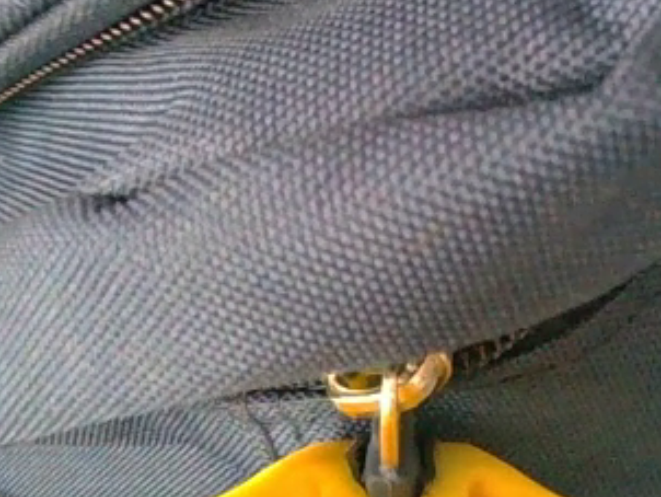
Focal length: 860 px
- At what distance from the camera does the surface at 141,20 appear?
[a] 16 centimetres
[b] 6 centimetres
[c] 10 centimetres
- c
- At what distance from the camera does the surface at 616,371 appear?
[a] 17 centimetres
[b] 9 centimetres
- b
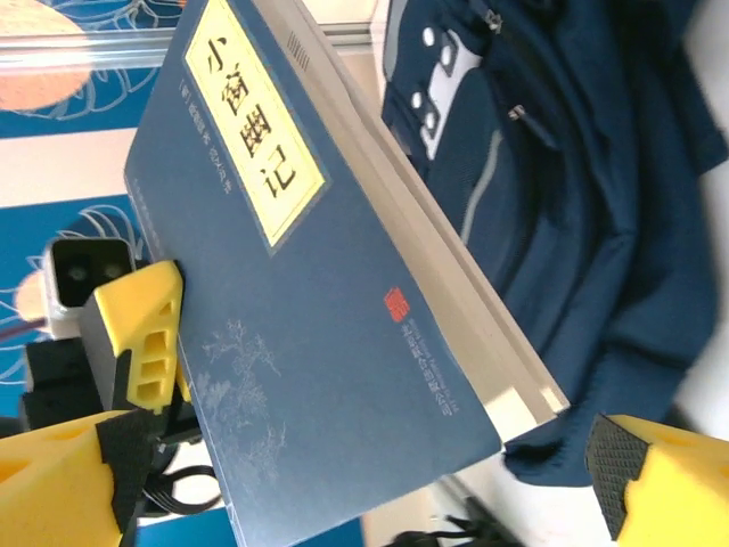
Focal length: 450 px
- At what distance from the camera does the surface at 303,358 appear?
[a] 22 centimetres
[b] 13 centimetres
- b
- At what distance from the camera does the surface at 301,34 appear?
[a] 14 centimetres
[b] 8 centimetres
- a
